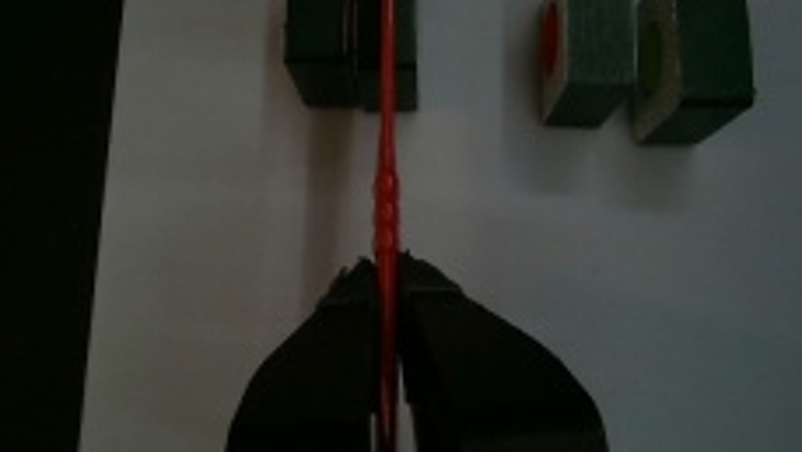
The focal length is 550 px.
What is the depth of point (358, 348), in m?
0.09
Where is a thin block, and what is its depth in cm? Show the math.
Position in the image: (316, 61)
Endpoints: (290, 18), (346, 16)
Span in the image = √((346 - 290)² + (18 - 16)²) = 56 px
Actual span ≈ 1.6 cm
Distance = focal length × actual span / span in the image = 550 × 1.6 / 56 = 15.7 cm
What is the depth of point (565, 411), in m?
0.07
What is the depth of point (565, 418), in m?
0.07
